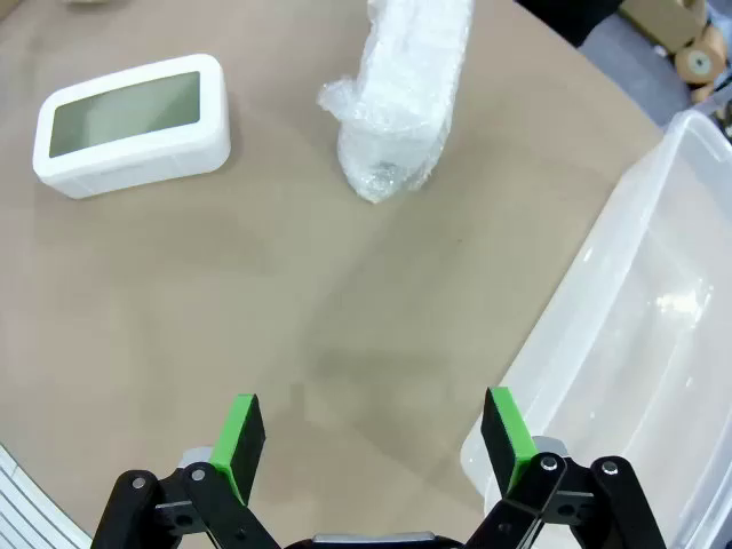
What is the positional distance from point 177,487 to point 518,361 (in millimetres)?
238

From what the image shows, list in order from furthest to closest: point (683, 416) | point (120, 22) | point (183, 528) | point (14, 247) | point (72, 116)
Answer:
1. point (683, 416)
2. point (120, 22)
3. point (14, 247)
4. point (72, 116)
5. point (183, 528)

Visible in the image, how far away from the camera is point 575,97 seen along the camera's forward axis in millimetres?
326

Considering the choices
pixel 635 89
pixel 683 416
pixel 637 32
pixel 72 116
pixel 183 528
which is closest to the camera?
pixel 183 528

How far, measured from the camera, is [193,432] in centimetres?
23.9

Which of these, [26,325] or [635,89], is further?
[635,89]

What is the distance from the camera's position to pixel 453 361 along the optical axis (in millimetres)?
272

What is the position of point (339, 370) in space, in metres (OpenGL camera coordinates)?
(-0.018, -0.055, -0.260)

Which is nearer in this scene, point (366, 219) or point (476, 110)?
point (366, 219)

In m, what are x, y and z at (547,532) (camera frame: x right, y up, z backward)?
(0.139, -0.193, -0.260)

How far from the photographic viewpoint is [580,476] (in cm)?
8.9

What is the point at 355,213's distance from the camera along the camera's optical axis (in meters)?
0.28

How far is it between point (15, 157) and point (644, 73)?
7.657ft

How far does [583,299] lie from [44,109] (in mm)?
372

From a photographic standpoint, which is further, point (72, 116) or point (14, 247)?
point (14, 247)

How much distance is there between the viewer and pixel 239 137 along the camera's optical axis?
0.890 ft

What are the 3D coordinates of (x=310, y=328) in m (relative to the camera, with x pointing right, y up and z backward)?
(-0.036, -0.029, -0.261)

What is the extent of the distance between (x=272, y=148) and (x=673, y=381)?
0.39m

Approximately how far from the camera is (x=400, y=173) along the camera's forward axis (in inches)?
10.18

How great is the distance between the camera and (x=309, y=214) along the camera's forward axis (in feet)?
0.89

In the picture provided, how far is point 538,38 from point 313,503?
438 mm

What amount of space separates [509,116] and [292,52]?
18.1 centimetres

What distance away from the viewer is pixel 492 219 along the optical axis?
0.956 ft
